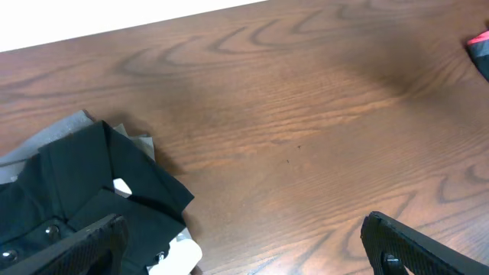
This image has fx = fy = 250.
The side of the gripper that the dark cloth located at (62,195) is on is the left.
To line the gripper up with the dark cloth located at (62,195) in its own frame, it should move 21 centimeters left and 11 centimeters down.
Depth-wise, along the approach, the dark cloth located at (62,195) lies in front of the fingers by 15 centimeters.
